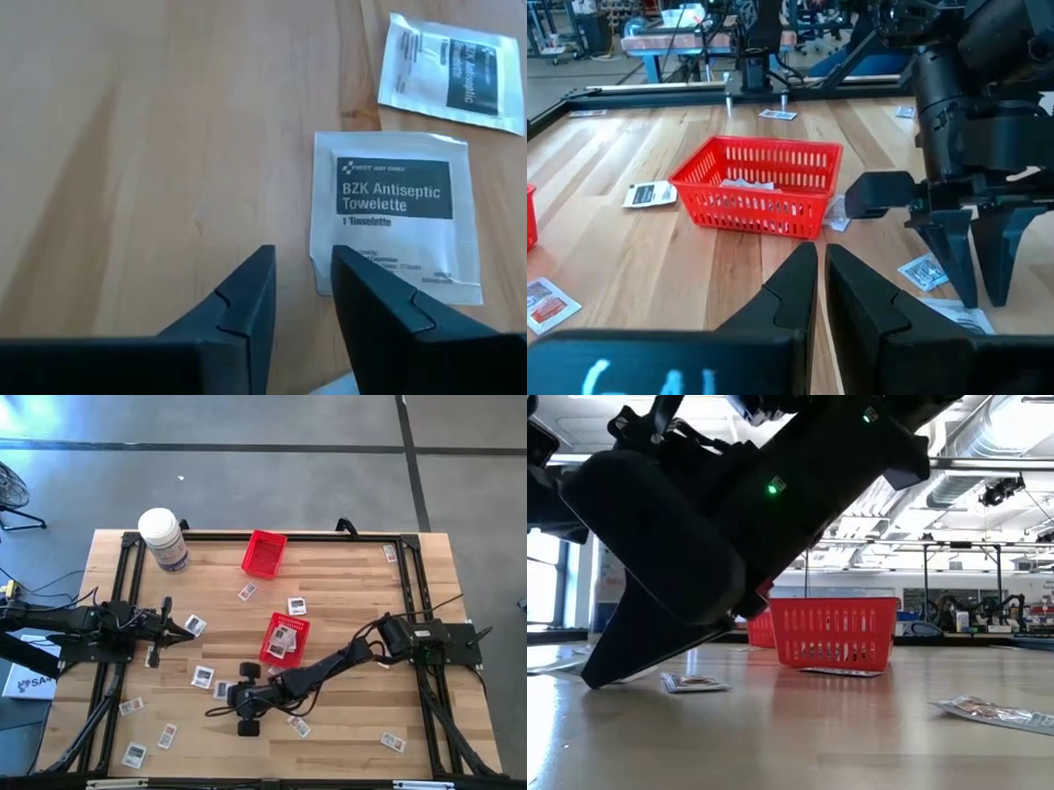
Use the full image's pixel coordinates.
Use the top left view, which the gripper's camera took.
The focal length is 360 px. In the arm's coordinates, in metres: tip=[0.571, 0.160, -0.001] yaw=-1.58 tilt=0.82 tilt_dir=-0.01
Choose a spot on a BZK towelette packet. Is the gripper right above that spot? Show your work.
BZK towelette packet: pixel (397, 212)
Spot straight below the gripper: (306, 260)
Error right in the image ≈ 0.029 m
Error up in the image ≈ 0.013 m
Image right, in the arm's axes = (cos(yaw), sin(yaw)) = (cos(-1.58), sin(-1.58)) = (-0.009, -1.000)
Image up, in the arm's axes = (-sin(yaw), cos(yaw)) = (1.000, -0.009)
Move = error right × image right + error up × image up = 0.029 × (-0.009, -1.000) + 0.013 × (1.000, -0.009) = (0.013, -0.029) m
Goal = tip + move = (0.571, 0.160) + (0.013, -0.029) = (0.584, 0.131) m
Length of the move = √(0.013² + (-0.029)²) = 0.032 m
Lined up (within 0.02 m)? 0.032 ≥ 0.02, so no
